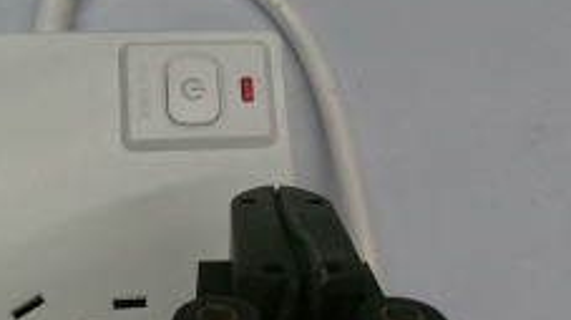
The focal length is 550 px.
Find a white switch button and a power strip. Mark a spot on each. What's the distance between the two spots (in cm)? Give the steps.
White switch button: at (192, 71), depth ≈ 13.8 cm
Power strip: at (119, 129), depth ≈ 13.6 cm
Difference across the image ≈ 2.4 cm
Depth difference = 13.8 - 13.6 = 0.2 cm
Total distance = √(difference across the image² + depth difference²) = √(2.4² + 0.2²) = 2.4 cm
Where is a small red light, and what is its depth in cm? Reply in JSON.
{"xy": [247, 81], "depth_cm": 14.0}
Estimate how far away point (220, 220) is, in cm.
13.4
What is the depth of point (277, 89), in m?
0.142
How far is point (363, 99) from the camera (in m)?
0.171
